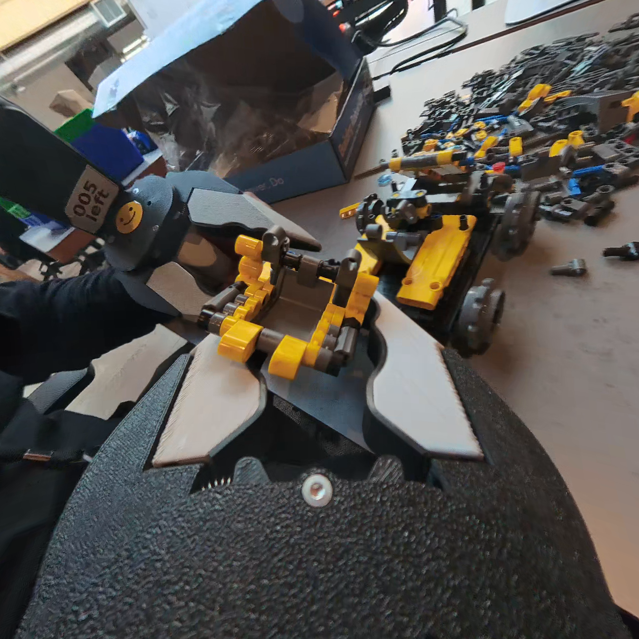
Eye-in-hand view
sensor-to-spot at (105, 556) distance	5 centimeters.
the spot at (512, 315)-the spot at (158, 432) closer to camera	The spot at (158, 432).
the spot at (625, 215) z-depth	17 centimeters.
the spot at (536, 285) depth value	17 centimeters.
the spot at (633, 617)/the spot at (6, 517) farther from lens	The spot at (6, 517).
real distance the spot at (625, 215) to the spot at (6, 517)	44 centimeters.
